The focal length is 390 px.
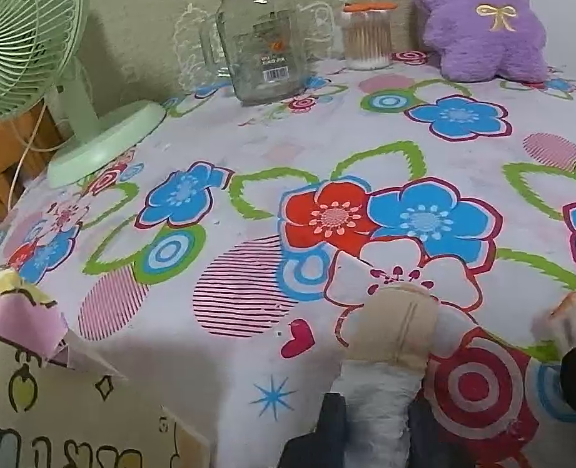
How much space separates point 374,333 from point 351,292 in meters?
0.042

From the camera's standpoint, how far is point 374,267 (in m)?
0.172

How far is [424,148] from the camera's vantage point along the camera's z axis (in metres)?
0.245

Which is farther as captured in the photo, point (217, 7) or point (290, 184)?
point (217, 7)

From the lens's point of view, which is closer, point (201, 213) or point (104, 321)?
point (104, 321)

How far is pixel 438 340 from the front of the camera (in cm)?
13.5

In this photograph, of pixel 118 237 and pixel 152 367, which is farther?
pixel 118 237

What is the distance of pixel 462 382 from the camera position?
11.9cm

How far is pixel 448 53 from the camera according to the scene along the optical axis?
1.105ft

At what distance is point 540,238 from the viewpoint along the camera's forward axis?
0.161 meters

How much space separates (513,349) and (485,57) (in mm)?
311

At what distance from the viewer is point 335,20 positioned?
447mm

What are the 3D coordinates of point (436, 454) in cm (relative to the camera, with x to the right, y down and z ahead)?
(3.3, 5.0, 7.2)

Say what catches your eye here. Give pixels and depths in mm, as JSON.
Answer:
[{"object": "sock", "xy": [379, 422], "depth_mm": 99}, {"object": "tablecloth", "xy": [305, 140], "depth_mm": 291}]

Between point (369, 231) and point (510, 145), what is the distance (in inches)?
5.19

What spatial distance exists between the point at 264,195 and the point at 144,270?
86 millimetres

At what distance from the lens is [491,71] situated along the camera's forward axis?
0.325 meters

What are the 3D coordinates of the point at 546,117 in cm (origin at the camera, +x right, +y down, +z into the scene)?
(20.4, -10.8, 25.8)
